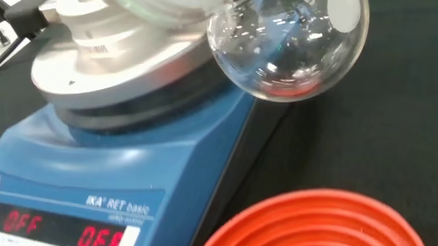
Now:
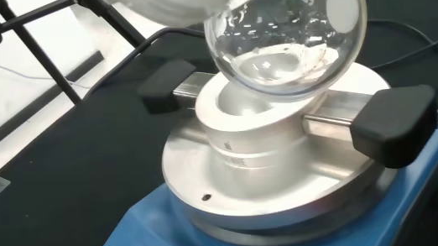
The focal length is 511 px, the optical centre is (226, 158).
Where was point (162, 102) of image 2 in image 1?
[29, 19]
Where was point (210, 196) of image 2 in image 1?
[74, 81]
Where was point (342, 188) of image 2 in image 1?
[198, 47]
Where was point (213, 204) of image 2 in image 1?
[77, 86]
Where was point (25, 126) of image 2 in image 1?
out of view
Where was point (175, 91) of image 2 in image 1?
[41, 7]
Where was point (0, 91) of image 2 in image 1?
out of view
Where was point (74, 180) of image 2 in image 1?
out of view
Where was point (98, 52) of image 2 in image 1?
hidden
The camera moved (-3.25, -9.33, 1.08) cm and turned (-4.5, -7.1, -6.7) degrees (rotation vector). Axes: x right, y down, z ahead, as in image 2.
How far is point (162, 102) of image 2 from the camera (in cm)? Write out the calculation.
Match in image 1: (29, 19)
Lens distortion: small
Without the rotation = (29, 19) rotated by (4.5, 7.1, 6.7) degrees = (114, -37)
Disparity in y = -37 - 102 = -139 px
Pixels from centre = -37 - 158 = -195 px
Depth = (focal length * move down - pixels from centre * move ahead) / disparity = (511 * (-9.33) - (-195) * 1.08) / (-139) = (-4767.63 - (-210.6)) / (-139) = -4557.03 / (-139) = 32.8 cm
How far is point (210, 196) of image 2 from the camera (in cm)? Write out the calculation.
Match in image 1: (74, 81)
Lens distortion: small
Without the rotation = (74, 81) rotated by (4.5, 7.1, 6.7) degrees = (151, 29)
Disparity in y = 29 - 196 = -167 px
Pixels from centre = 29 - 158 = -129 px
Depth = (focal length * move down - pixels from centre * move ahead) / disparity = (511 * (-9.33) - (-129) * 1.08) / (-167) = (-4767.63 - (-139.32)) / (-167) = -4628.31 / (-167) = 27.7 cm
